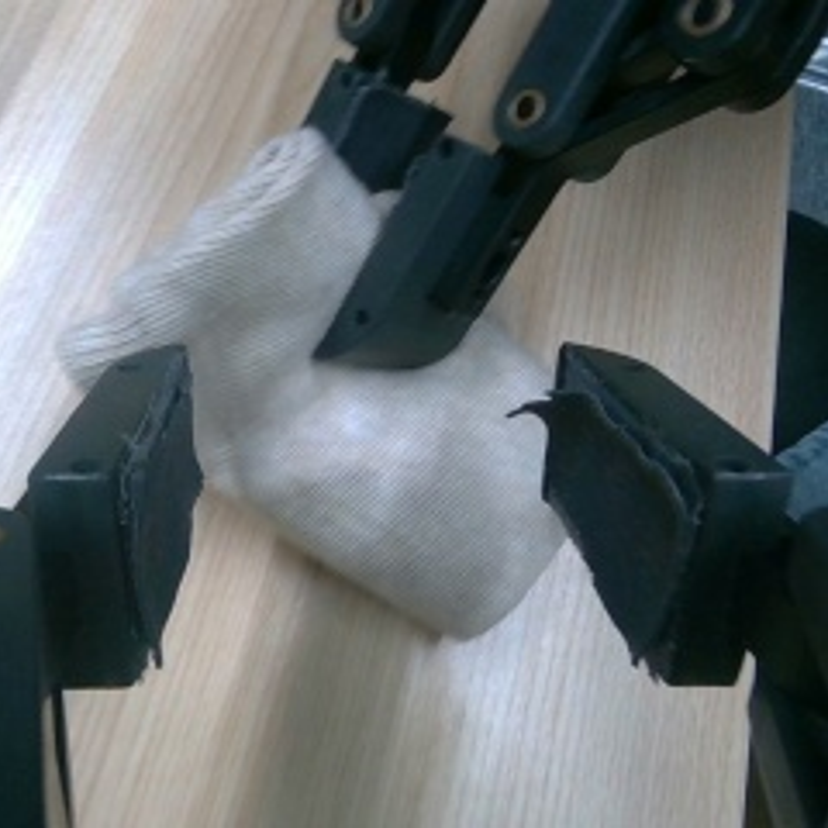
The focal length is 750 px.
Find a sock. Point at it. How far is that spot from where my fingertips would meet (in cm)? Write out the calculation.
Where the fingertips would meet: at (381, 464), depth ≈ 11.4 cm
Sock: at (363, 457), depth ≈ 12.0 cm
Forward = object depth - fingertip depth = 12.0 - 11.4 = 0.6 cm
Right of the fingertips ≈ -0.2 cm
Down from the fingertips ≈ -0.1 cm
Distance = √(forward² + right² + down²) = √(0.6² + (-0.2)² + (-0.1)²) = 0.6 cm
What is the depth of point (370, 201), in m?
0.119
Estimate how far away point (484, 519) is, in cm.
12.3
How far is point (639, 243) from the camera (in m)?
0.168
